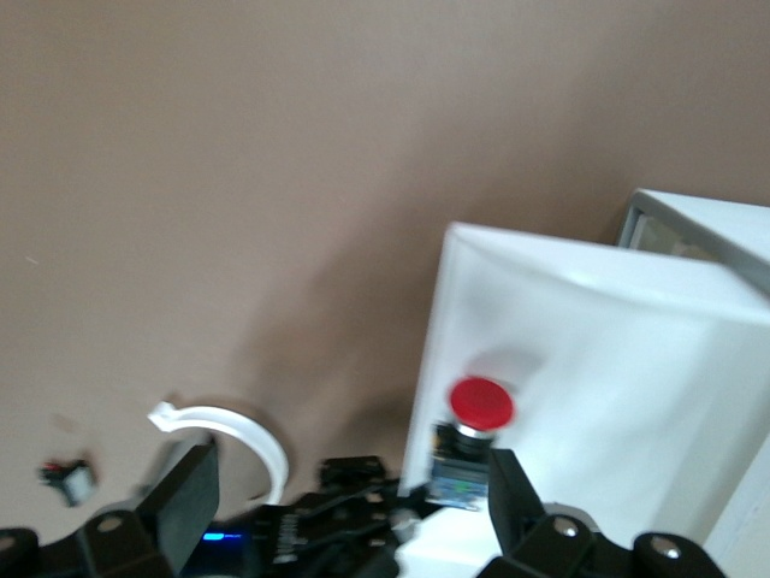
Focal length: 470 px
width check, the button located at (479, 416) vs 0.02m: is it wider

yep

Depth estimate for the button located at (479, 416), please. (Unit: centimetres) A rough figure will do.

26cm

